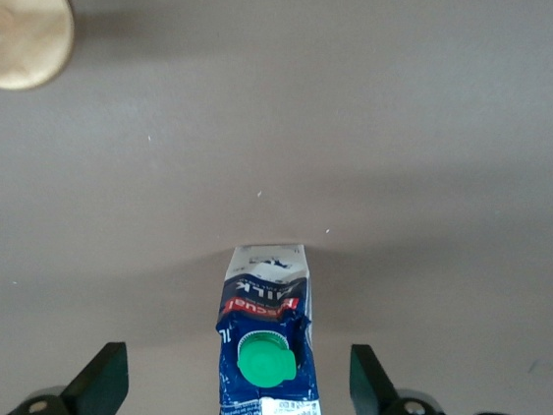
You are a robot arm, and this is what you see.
In the real world, how wide is the green cap? 3.4 cm.
What's the camera depth reading for the green cap? 22.6 cm.
